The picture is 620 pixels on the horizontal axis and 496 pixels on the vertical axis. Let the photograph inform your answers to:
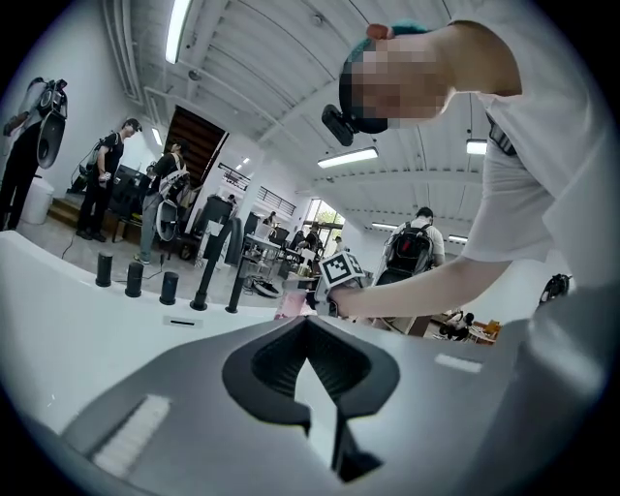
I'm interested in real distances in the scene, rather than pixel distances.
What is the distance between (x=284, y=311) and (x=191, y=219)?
3.170 meters

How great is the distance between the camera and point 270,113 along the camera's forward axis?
6.665 ft

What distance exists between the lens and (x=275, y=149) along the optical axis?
299.5 cm

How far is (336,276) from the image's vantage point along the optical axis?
309mm

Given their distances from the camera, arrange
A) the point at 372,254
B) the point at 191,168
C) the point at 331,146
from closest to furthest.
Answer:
1. the point at 331,146
2. the point at 191,168
3. the point at 372,254

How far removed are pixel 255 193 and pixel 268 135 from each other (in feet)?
4.021

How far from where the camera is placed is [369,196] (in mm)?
3721

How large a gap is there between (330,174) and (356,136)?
1.500 m

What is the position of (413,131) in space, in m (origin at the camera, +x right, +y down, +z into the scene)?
(1.484, -1.609, 1.465)

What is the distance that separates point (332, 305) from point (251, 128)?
3.601 metres

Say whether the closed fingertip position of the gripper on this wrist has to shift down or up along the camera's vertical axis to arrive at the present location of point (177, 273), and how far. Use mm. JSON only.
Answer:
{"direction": "down", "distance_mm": 336}

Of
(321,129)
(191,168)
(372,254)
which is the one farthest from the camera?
(372,254)

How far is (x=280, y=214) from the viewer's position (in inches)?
210.36

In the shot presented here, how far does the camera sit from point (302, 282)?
349mm

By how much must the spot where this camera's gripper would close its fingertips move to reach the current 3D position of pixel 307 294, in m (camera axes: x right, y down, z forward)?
(-0.008, 0.075, 0.263)

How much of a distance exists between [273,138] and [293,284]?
11.384ft

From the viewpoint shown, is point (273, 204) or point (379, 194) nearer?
point (379, 194)

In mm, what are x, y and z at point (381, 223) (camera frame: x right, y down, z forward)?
(2357, -708, 4356)

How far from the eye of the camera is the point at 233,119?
7.136ft

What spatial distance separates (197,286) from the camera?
1.562 meters

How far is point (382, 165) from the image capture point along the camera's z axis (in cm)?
243.0

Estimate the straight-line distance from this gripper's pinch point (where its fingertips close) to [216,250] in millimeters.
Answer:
381

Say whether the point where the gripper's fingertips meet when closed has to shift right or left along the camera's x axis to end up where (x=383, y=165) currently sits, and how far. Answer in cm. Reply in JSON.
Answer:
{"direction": "right", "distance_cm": 144.7}

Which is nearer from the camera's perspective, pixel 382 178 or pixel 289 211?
pixel 382 178

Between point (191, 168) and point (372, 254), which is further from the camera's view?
point (372, 254)

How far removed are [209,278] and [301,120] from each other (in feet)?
9.263

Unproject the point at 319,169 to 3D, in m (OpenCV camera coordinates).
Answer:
(0.290, -1.920, 3.410)
